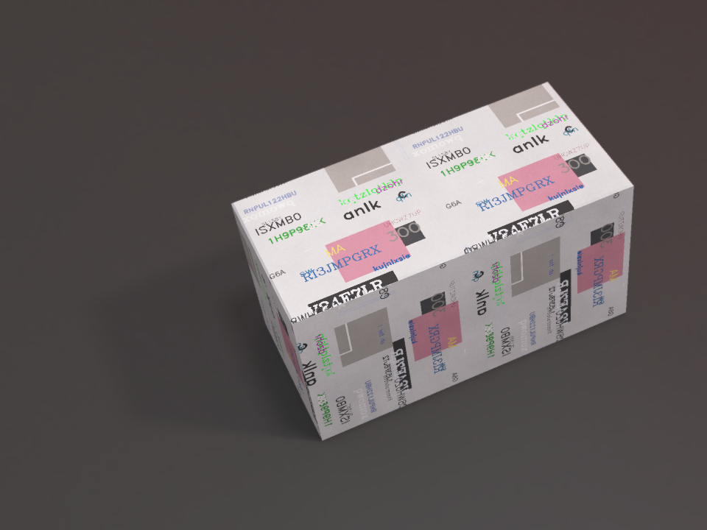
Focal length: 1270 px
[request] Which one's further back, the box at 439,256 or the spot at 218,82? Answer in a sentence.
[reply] Of the box at 439,256 and the spot at 218,82, the one with the larger depth is the spot at 218,82.
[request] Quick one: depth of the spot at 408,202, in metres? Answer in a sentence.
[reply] The spot at 408,202 lies at roughly 0.450 metres from the camera.
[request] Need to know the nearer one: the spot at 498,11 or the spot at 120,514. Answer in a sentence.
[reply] Of the spot at 120,514 and the spot at 498,11, the one nearer the lens is the spot at 120,514.
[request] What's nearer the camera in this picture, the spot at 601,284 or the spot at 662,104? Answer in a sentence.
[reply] Of the spot at 601,284 and the spot at 662,104, the camera is closer to the spot at 601,284.
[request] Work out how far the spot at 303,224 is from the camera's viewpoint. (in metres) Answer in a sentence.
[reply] From the lens, the spot at 303,224 is about 0.449 metres away.
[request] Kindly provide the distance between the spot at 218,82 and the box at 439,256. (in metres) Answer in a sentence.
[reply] The 3D distance between the spot at 218,82 and the box at 439,256 comes to 0.225 metres.
